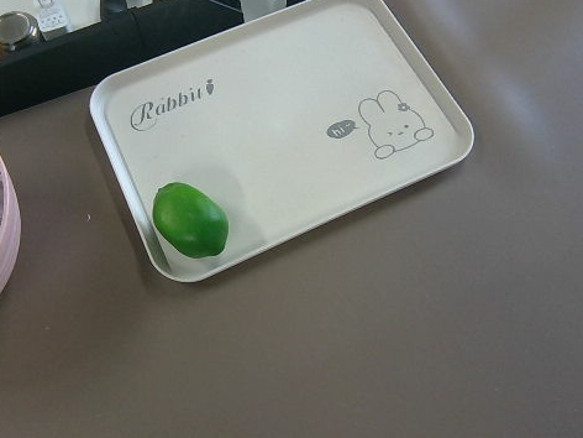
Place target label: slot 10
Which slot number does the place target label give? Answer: The label gives slot 10.
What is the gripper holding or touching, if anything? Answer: No gripper can be clearly seen holding or touching anything.
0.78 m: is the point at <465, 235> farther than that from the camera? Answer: no
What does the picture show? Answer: It shows a green fruit resting on a light-coloured tray with a bunny design, on a brown-grey surface.
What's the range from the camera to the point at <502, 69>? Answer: 0.561 m
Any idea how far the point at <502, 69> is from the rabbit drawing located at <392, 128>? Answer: 0.129 m
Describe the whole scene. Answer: A pale rectangular tray sits on a brown-grey surface, with a green lime-like fruit in its lower left corner. The tray is printed with the word "Rabbit" and a line drawing of a bunny. Part of a pink object shows at the left edge, and a dark strip with some other items is at the top left.
